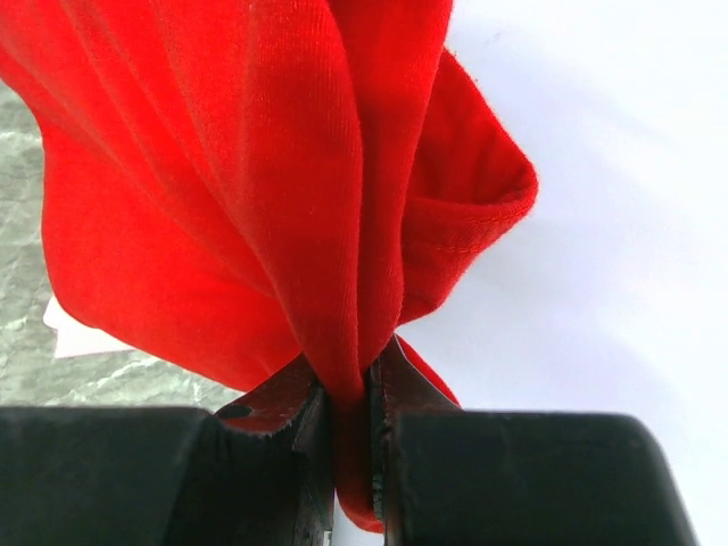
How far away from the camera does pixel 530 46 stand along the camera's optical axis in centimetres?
38.3

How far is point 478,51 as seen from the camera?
42.7 cm

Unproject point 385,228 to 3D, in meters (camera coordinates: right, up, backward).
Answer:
(0.003, 0.010, -0.105)

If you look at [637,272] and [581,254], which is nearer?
[637,272]

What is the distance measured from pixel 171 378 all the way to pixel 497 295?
0.957 ft

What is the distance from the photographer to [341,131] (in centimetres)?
9.0

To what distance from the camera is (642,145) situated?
312 mm

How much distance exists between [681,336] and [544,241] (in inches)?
4.69

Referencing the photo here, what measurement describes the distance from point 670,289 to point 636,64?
6.36 inches

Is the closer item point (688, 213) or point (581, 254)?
point (688, 213)

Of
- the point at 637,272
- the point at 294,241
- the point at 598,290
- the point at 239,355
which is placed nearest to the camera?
the point at 294,241

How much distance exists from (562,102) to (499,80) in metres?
0.07

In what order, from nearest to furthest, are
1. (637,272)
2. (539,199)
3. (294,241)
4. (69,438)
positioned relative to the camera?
(69,438)
(294,241)
(637,272)
(539,199)

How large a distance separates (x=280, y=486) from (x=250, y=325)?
0.12m

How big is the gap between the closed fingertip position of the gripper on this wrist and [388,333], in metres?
0.04

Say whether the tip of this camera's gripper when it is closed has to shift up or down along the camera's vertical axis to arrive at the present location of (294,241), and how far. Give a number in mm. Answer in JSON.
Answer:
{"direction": "up", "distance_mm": 25}

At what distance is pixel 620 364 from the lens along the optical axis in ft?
1.05

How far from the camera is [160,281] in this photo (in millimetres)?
198

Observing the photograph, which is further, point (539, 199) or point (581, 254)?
point (539, 199)

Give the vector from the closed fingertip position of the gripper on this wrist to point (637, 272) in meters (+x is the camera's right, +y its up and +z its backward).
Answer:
(0.191, 0.017, -0.163)

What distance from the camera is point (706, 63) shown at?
28.4 centimetres

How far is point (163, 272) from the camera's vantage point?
0.647 ft

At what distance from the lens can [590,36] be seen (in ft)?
1.12

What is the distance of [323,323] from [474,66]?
40.6 centimetres

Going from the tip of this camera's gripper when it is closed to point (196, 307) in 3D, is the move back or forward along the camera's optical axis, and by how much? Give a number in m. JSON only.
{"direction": "forward", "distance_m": 0.037}

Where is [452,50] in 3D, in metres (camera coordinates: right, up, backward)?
(0.080, 0.224, -0.452)

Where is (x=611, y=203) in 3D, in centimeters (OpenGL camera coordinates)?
(17.5, 5.0, -32.7)
